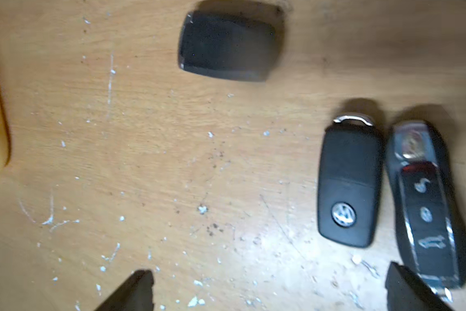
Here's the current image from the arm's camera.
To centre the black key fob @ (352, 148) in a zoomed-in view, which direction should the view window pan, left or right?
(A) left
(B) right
(B)
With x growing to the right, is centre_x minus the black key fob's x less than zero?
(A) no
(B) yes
(B)
